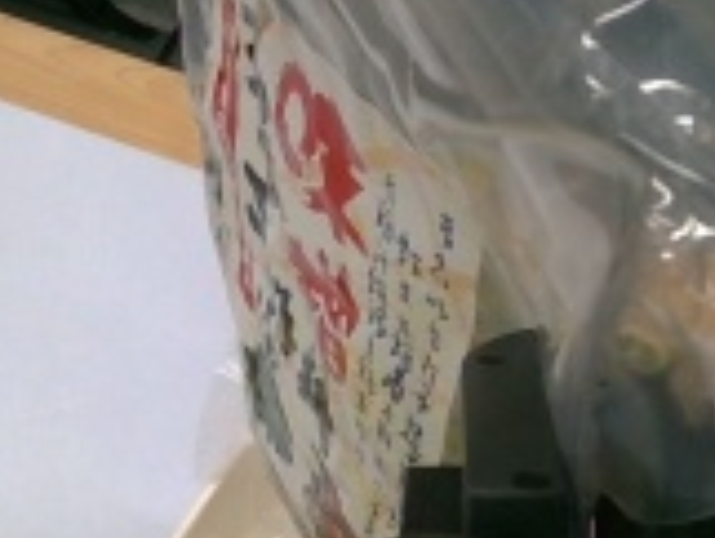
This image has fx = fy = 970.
The estimated depth of the spot at (219, 335) from the camera is 41.5 cm.
From where the picture was taken, the spot at (82, 91) is about 52.9 cm away.
From where the picture was taken, the spot at (210, 473) is about 37.4 cm away.
The camera sees the spot at (37, 366) at a depth of 40.8 cm.
In terms of distance to the camera, between the spot at (148, 335) and the spot at (228, 531) the larger belongs to the spot at (148, 335).
Straight-line distance, the spot at (210, 473) to the spot at (219, 335): 6.5 cm.
The spot at (179, 349) lies at roughly 41.1 cm from the camera.
